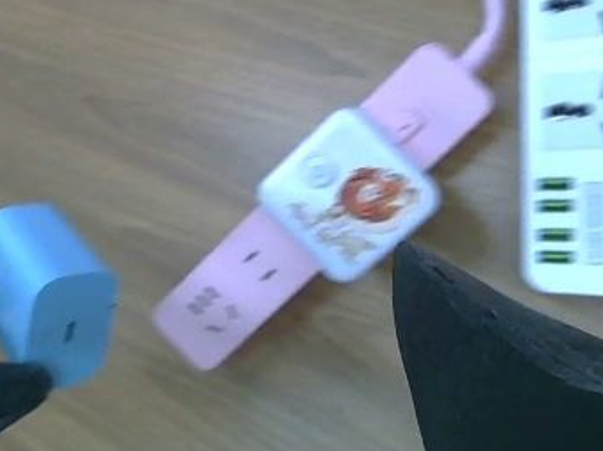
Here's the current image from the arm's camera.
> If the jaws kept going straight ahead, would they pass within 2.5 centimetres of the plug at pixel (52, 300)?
nope
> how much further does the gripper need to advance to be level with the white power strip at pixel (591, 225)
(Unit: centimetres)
8.7 centimetres
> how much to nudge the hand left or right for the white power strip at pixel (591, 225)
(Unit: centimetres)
right by 16.2 centimetres
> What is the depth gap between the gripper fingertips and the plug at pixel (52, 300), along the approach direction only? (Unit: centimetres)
1.8 centimetres
